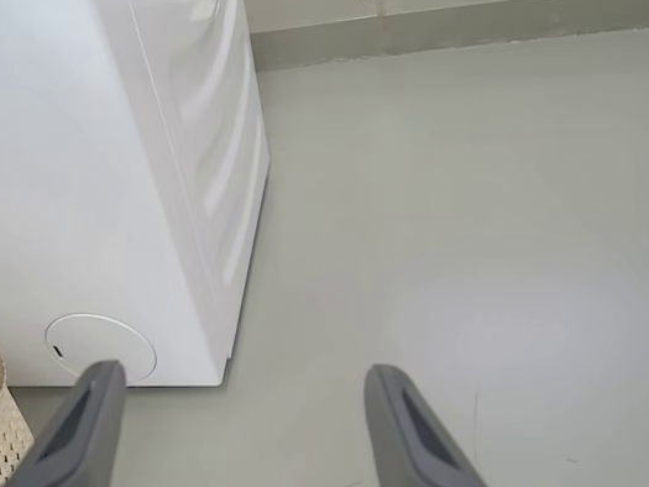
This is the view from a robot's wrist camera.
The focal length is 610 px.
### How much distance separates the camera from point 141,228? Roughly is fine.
17 inches.

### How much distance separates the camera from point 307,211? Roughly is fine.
31 inches.

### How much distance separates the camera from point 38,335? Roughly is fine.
20 inches.

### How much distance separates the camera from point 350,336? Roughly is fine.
24 inches.

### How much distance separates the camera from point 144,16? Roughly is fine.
16 inches.

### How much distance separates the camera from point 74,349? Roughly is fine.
21 inches.

